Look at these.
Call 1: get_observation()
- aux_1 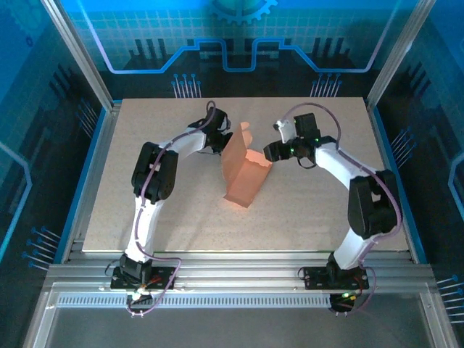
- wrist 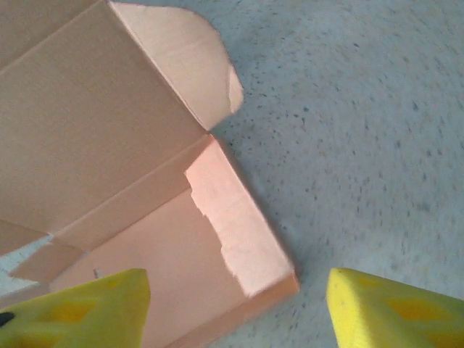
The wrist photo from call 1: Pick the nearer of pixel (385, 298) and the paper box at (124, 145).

pixel (385, 298)

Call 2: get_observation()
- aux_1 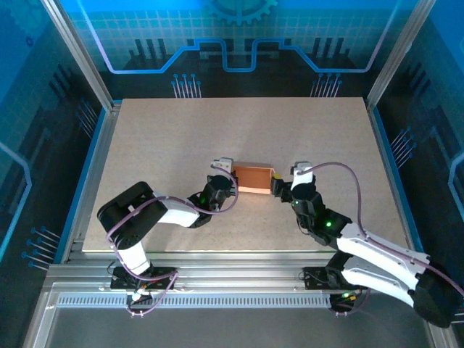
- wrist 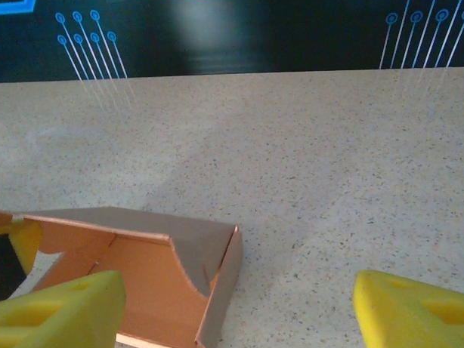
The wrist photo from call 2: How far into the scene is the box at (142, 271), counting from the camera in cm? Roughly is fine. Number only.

30

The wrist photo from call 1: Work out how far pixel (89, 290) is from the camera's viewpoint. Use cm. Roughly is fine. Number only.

8

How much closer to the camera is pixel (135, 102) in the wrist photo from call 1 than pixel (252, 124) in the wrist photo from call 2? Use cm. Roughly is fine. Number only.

30

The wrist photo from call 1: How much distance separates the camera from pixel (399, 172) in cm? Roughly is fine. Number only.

20

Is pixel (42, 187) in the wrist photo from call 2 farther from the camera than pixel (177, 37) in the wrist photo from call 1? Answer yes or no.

yes

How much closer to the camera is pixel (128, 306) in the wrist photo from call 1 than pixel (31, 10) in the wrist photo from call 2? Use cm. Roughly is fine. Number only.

48

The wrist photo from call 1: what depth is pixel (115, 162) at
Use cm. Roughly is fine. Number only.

18

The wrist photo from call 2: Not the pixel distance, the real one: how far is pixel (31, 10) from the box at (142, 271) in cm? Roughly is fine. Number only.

57

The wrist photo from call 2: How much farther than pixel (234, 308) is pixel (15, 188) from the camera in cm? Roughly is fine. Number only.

15

